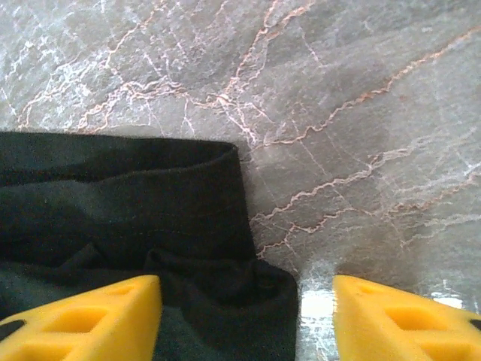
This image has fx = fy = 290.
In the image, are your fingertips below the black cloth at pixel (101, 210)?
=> Yes.
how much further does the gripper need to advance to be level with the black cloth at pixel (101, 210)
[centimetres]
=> Roughly 1.5 cm.
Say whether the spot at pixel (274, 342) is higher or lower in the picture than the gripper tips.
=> The spot at pixel (274, 342) is lower in the picture.
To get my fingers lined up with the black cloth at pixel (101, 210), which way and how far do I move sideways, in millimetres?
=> Roughly 48 mm left.
